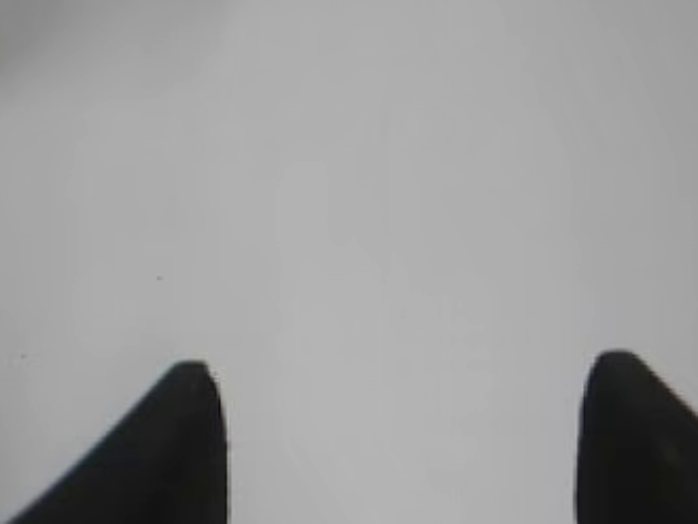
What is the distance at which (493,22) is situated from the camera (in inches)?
17.75

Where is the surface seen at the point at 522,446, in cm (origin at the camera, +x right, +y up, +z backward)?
(5.8, -6.2, -34.7)

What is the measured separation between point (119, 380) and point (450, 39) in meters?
0.20

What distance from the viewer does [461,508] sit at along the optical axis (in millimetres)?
337

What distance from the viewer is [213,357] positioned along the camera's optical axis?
14.66 inches

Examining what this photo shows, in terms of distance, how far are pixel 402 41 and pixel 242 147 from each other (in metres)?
0.09

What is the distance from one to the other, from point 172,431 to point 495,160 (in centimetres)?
32.3

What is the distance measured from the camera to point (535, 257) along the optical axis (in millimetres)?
384

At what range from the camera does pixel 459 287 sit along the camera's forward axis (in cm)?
38.1

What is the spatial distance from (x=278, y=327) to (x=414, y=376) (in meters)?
0.05

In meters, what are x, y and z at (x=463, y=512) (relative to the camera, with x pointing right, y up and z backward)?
(0.037, -0.080, -0.336)

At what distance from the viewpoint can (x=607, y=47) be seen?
1.434 ft

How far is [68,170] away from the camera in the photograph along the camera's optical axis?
427mm

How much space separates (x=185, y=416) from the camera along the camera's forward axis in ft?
0.34

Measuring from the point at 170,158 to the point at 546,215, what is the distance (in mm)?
153

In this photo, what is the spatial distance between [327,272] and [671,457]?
0.30 m

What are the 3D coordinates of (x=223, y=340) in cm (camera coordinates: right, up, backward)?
(-4.5, -2.8, -37.8)

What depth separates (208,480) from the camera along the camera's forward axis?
0.11 metres
